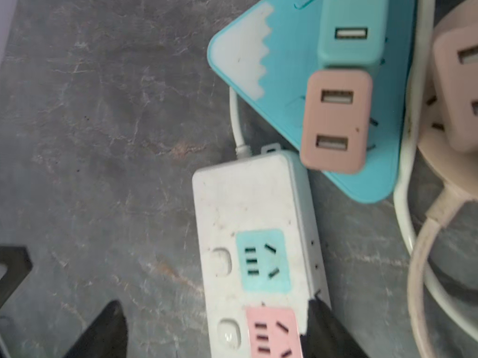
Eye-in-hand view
How do the pink cube plug located at x=337, y=120 and the teal mountain-shaped socket block located at x=290, y=54 compare, which is closer to the camera? Answer in a sentence. -> When the pink cube plug located at x=337, y=120 and the teal mountain-shaped socket block located at x=290, y=54 are compared by distance to the camera, the closer is the pink cube plug.
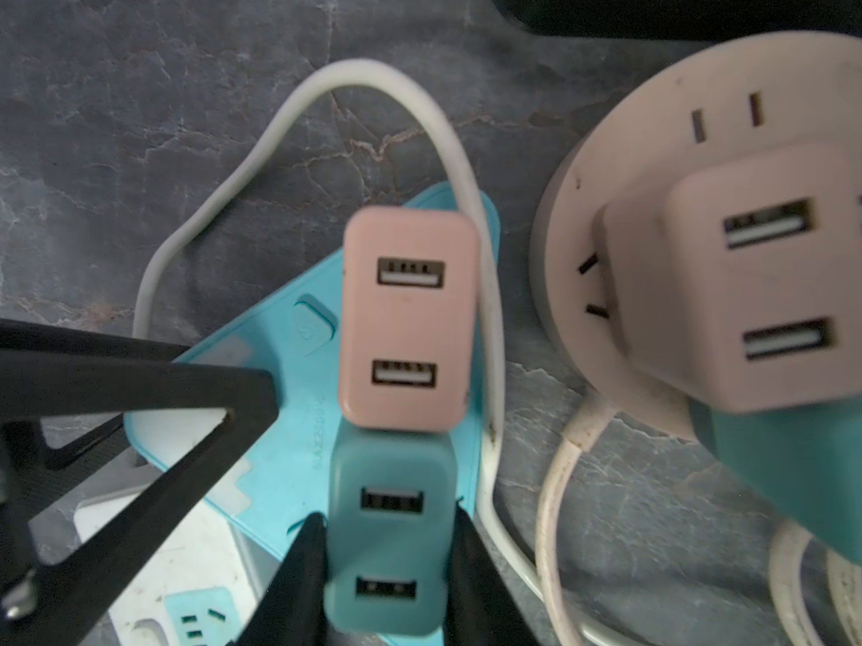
How do the turquoise triangular socket located at x=279, y=452 and the pink charger plug located at x=407, y=325 compare, which is closer to the camera? Answer in a sentence. -> When the turquoise triangular socket located at x=279, y=452 and the pink charger plug located at x=407, y=325 are compared by distance to the camera, the closer is the pink charger plug.
